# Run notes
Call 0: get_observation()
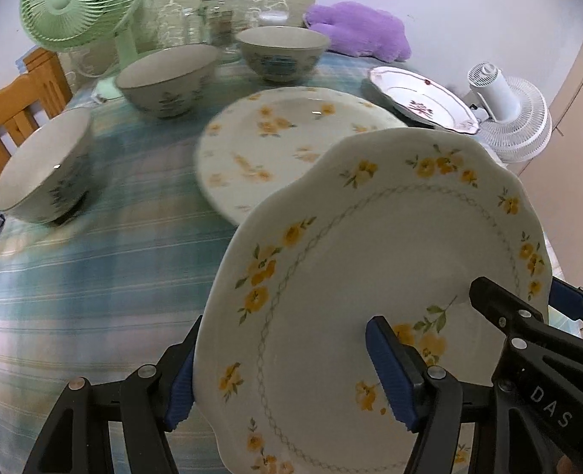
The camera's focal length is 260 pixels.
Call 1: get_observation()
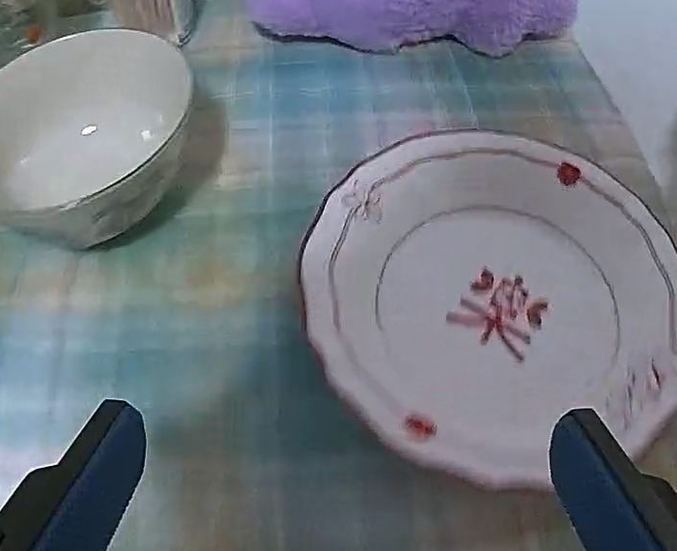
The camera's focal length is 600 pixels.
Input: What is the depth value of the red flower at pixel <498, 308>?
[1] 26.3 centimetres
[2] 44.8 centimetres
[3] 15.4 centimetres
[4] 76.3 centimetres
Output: 1
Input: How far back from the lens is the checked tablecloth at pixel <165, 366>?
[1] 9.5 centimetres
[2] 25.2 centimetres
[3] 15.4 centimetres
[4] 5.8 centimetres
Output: 2
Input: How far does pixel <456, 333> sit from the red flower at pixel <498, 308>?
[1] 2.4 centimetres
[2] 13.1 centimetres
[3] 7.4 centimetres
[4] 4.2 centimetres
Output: 1
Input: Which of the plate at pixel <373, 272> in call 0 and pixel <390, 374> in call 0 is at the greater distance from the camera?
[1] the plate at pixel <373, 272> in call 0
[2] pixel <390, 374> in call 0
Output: 1
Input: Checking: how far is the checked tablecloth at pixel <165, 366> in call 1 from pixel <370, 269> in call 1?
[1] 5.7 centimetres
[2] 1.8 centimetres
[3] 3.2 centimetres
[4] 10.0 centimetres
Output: 4
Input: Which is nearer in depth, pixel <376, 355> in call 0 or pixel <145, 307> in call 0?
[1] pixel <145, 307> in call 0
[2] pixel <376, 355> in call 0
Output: 2
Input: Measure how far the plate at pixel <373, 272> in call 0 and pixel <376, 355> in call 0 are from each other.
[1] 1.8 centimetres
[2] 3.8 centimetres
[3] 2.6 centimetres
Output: 2
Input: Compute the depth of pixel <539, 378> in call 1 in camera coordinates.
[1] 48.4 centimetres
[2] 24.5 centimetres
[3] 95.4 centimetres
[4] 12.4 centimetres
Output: 2
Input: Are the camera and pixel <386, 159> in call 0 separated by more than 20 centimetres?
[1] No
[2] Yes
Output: 1
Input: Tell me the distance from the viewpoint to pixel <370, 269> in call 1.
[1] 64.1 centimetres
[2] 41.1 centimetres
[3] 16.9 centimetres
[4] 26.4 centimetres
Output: 4
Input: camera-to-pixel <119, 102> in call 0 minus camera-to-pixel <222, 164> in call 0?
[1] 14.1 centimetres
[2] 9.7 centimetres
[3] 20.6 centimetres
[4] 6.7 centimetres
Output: 2
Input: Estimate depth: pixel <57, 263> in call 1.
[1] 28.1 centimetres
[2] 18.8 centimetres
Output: 1
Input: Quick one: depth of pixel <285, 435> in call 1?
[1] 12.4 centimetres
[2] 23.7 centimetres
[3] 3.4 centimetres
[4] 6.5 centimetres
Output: 2
